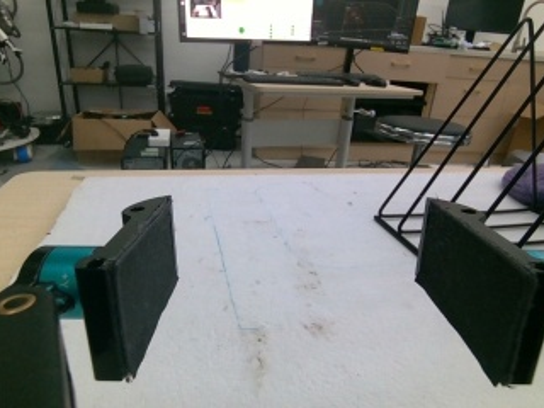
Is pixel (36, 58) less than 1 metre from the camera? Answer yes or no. no
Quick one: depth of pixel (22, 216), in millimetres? ~342 millimetres
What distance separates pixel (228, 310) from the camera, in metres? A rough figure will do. ~0.22 metres
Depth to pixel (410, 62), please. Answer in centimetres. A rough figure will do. ~254 centimetres
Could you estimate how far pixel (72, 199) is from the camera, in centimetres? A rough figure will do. ~35 centimetres
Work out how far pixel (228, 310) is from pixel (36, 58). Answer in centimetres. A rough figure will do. ~324 centimetres
